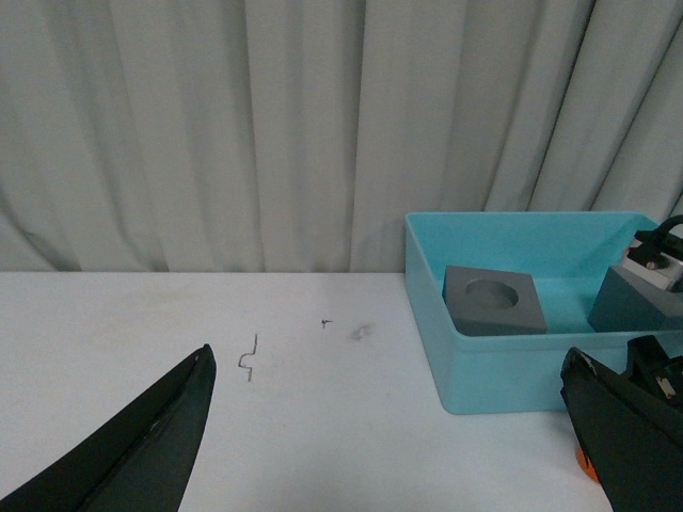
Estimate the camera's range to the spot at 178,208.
Close to 0.526 meters.
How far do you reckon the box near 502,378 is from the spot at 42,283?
It comes to 0.587 meters.
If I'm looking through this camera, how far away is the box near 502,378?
About 0.366 meters.
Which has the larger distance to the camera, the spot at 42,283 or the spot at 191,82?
It would be the spot at 42,283.
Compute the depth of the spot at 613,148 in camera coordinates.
Roughly 0.506 meters from the viewpoint.
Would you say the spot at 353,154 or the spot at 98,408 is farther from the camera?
It would be the spot at 353,154.
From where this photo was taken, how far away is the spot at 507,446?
It's roughly 0.373 meters from the lens.
